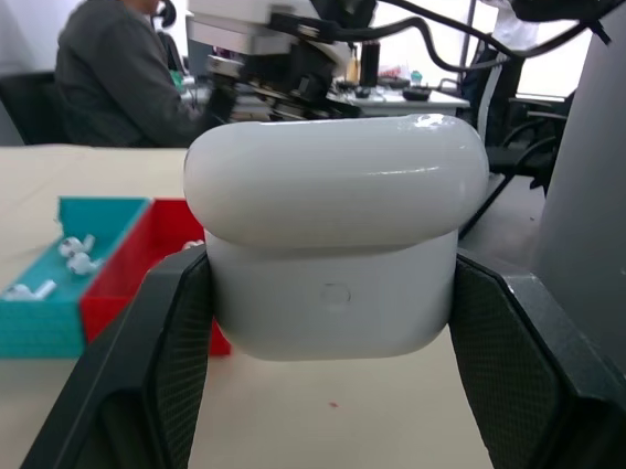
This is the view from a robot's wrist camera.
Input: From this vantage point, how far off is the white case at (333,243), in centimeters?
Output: about 7.7 cm
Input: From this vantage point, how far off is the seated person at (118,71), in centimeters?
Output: about 94.8 cm
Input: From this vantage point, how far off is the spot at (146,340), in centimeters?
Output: about 6.3 cm
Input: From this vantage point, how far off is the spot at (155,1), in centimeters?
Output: about 111.9 cm
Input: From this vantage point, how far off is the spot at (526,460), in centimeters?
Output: about 6.5 cm
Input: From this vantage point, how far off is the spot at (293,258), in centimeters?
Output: about 8.1 cm
